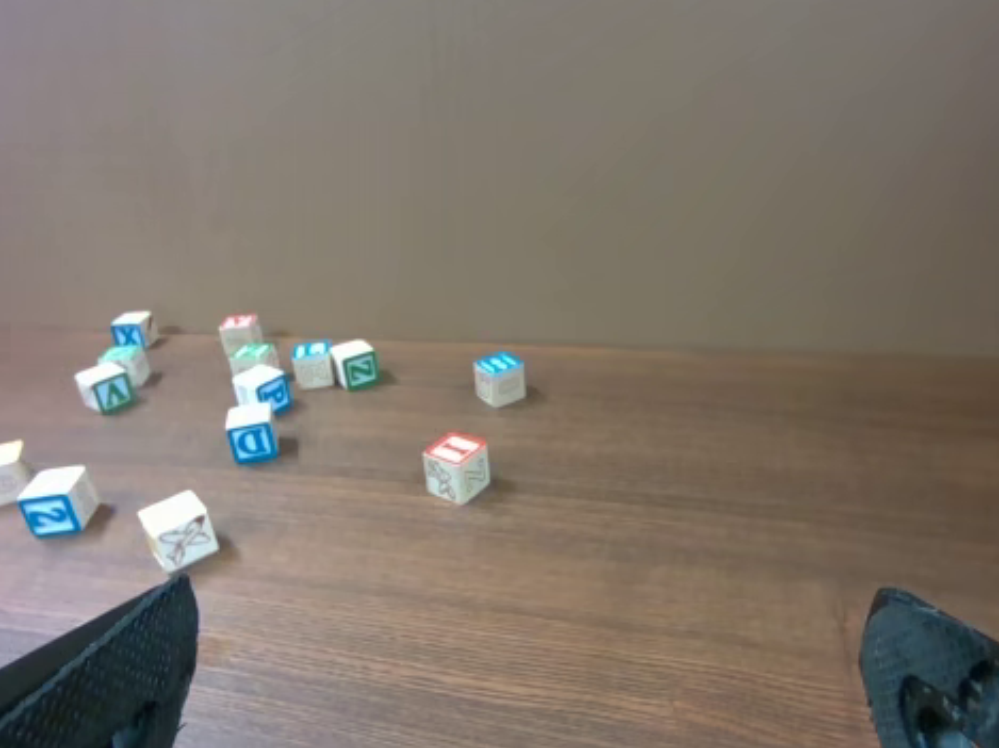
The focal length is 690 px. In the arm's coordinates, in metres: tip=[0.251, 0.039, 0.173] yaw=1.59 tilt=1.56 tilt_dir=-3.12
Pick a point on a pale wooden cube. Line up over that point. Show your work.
Pale wooden cube: at (179, 529)
Where the gripper would land: below the image
Error right in the image ~ -0.202 m
Error up in the image ~ 0.229 m
Image right, in the arm's axes = (cos(yaw), sin(yaw)) = (cos(1.59), sin(1.59)) = (-0.019, 1.000)
Image up, in the arm's axes = (-sin(yaw), cos(yaw)) = (-1.000, -0.019)
Move = error right * image right + error up * image up = -0.202 * (-0.019, 1.000) + 0.229 * (-1.000, -0.019) = (-0.225, -0.206) m
Goal = tip + move = (0.251, 0.039) + (-0.225, -0.206) = (0.026, -0.167) m
Length of the move = sqrt((-0.225)**2 + (-0.206)**2) = 0.305 m
Already lined up (within 0.02 m)? 0.305 >= 0.02, so no
